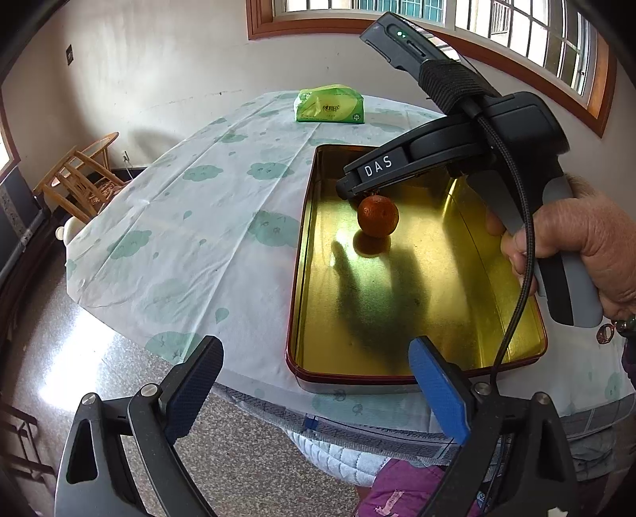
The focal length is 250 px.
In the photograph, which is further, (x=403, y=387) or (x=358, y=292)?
(x=358, y=292)

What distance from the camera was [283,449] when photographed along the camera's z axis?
59.5cm

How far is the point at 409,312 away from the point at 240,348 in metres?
0.130

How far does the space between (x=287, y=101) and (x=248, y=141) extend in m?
0.276

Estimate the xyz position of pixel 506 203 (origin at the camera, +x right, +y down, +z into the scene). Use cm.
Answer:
(10.4, -3.7, 10.0)

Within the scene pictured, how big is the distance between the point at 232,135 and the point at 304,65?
624 mm

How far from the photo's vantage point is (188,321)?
0.574 feet

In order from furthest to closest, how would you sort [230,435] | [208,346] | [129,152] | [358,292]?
[129,152], [230,435], [358,292], [208,346]

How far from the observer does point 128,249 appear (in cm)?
22.4

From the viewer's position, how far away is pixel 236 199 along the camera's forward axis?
0.266 m

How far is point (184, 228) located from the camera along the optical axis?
240 millimetres

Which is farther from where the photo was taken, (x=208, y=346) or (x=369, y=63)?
(x=369, y=63)

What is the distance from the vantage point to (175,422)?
6.1cm

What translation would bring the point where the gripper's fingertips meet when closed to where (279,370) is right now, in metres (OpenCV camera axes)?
(-0.025, 0.033, 0.025)

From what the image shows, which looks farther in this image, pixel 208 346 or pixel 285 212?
pixel 285 212

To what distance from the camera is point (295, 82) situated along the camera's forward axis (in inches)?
30.18

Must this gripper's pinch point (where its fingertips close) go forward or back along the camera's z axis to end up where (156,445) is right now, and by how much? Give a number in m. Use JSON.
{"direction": "back", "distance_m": 0.087}

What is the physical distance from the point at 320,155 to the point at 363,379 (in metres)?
0.226

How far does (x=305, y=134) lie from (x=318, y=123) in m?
0.062

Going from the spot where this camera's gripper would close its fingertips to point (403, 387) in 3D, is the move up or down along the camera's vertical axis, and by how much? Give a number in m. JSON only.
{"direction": "down", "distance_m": 0.032}

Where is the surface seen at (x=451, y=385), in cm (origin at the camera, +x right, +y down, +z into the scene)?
(4.8, 4.1, 7.1)

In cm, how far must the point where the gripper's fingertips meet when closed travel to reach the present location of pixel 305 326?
4.3

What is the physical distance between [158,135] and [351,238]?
5.294 feet

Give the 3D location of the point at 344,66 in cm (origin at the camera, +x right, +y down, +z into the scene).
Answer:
(10.3, -75.2, 66.7)

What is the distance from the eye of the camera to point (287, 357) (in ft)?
0.371

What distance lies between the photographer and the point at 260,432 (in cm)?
62.5

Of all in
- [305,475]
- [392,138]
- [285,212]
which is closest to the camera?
[285,212]
